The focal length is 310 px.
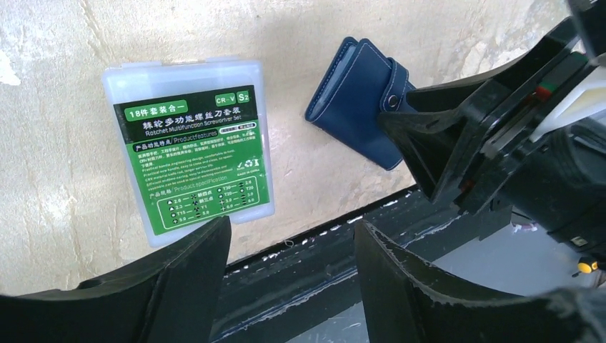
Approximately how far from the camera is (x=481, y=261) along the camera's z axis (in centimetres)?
44.9

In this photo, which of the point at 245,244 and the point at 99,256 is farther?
the point at 245,244

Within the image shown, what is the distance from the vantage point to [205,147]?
0.182 metres

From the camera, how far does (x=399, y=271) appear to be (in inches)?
3.28

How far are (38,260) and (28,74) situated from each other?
119mm

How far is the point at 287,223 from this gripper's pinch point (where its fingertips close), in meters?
0.134

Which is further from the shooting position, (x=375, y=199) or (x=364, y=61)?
(x=375, y=199)

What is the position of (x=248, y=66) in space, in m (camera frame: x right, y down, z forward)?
(-0.035, -0.063, 0.178)

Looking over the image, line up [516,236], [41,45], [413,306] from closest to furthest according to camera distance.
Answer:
[413,306]
[41,45]
[516,236]

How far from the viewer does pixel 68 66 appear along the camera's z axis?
17.4 centimetres

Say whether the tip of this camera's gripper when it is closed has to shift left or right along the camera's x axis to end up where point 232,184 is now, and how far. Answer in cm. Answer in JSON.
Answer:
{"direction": "left", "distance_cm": 4.0}

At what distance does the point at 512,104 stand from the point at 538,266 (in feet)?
1.839

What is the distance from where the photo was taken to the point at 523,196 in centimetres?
15.9

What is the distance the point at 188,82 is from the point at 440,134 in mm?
152

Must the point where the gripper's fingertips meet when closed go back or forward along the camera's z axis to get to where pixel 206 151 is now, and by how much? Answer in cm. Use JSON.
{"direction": "forward", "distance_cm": 3.4}

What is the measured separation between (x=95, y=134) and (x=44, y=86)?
0.114 ft

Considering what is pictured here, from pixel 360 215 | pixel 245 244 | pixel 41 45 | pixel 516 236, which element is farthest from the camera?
pixel 516 236

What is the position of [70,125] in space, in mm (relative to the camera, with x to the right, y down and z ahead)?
(-144, -29, 183)

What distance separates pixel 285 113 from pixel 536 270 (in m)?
0.571

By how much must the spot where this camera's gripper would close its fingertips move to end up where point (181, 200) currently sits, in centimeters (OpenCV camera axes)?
(-6.9, -0.8, 3.8)

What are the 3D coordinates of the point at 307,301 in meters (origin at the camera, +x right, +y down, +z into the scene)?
(0.000, 0.131, 0.316)

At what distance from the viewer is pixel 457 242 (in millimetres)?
402

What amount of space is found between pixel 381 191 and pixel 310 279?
0.115 m

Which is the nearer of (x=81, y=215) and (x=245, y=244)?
(x=81, y=215)

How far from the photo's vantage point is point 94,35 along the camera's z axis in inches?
6.86

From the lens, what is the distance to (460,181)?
0.196m

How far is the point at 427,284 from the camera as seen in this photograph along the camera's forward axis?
74mm
